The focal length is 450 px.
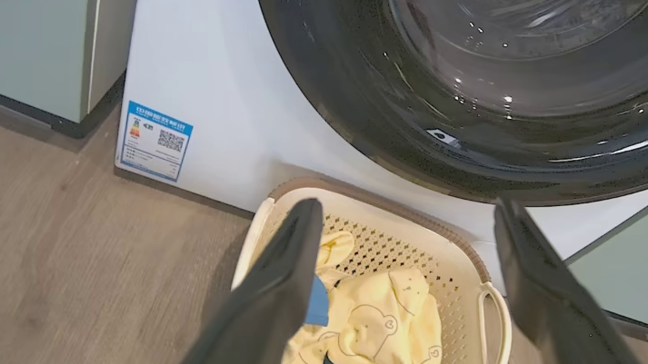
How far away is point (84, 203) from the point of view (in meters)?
0.591

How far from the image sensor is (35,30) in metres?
0.450

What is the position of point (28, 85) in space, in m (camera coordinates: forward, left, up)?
(0.509, 0.303, 0.101)

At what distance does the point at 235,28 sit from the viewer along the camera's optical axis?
1.325 feet

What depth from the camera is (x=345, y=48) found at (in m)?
0.372

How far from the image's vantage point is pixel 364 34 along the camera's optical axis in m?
0.368

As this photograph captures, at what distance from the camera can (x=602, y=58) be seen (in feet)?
1.201

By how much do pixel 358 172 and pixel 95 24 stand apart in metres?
0.295

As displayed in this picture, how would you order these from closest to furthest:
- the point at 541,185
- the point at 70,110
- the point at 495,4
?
the point at 495,4 < the point at 541,185 < the point at 70,110

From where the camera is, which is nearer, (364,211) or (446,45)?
(446,45)

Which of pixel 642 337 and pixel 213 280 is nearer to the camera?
pixel 213 280

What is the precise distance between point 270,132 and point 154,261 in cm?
21.4

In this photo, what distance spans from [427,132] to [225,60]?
202 mm

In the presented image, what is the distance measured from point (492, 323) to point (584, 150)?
0.227m

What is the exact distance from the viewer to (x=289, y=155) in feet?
1.706

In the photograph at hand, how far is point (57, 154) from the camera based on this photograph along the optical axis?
24.24 inches

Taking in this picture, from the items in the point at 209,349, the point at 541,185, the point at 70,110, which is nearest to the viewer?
the point at 209,349

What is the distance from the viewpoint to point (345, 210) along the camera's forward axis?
1.810ft

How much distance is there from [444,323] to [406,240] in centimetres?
11.3

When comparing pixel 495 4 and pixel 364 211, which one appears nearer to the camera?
pixel 495 4

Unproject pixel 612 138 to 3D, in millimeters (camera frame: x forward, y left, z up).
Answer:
(382, -273, 39)

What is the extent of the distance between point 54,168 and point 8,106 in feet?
0.287

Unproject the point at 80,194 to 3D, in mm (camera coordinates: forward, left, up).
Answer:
(593, 287, -14)
